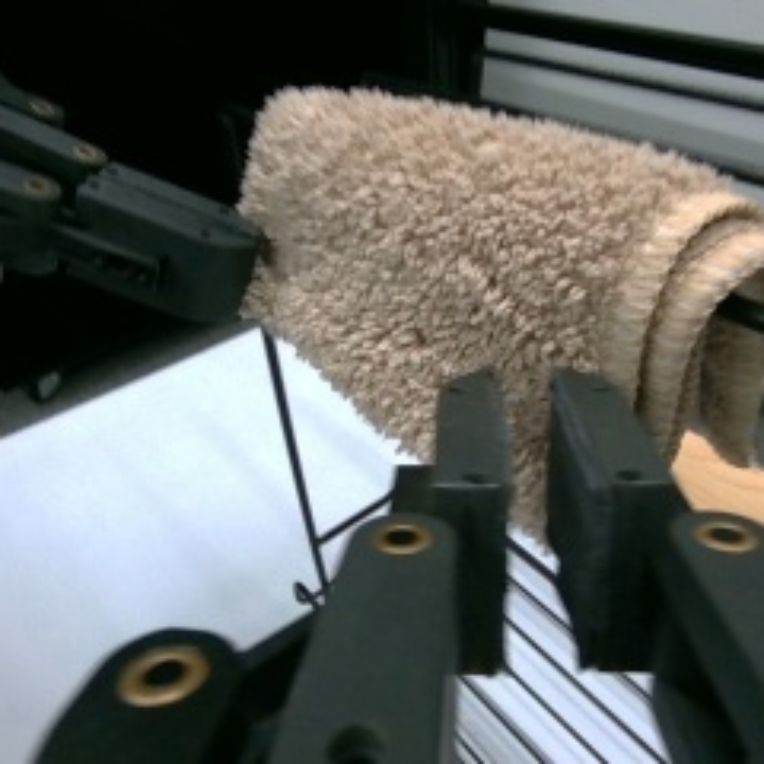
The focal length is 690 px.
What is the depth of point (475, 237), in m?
0.141
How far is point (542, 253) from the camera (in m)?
0.135
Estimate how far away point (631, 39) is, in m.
1.058
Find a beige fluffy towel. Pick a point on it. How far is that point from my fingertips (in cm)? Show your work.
Where the fingertips would meet: pixel (518, 422), depth ≈ 11.2 cm
Beige fluffy towel: pixel (514, 246), depth ≈ 13.7 cm
Forward = object depth - fingertip depth = 13.7 - 11.2 = 2.5 cm
Right of the fingertips ≈ 0.1 cm
Down from the fingertips ≈ -3.3 cm
Distance = √(forward² + right² + down²) = √(2.5² + 0.1² + (-3.3)²) = 4.1 cm
